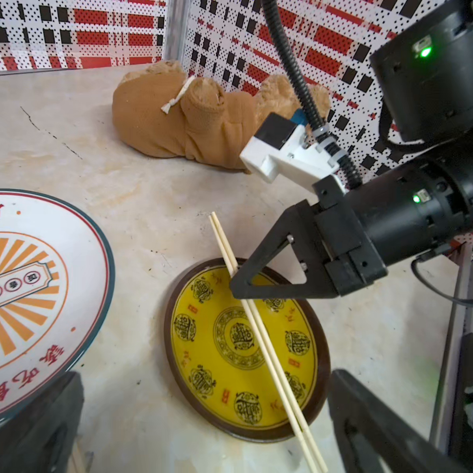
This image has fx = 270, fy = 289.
The gap between the jaw tips and the yellow plate located at (200,360) is about 14cm.
